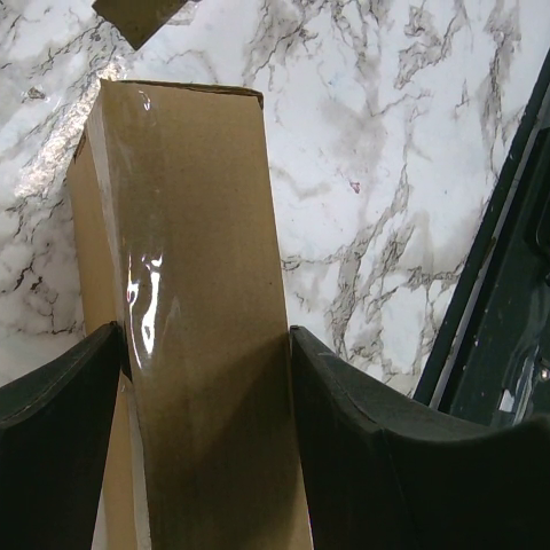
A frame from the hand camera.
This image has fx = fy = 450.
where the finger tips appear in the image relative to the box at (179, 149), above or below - Below.
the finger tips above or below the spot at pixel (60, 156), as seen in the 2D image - Below.
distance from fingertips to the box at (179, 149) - 6cm.
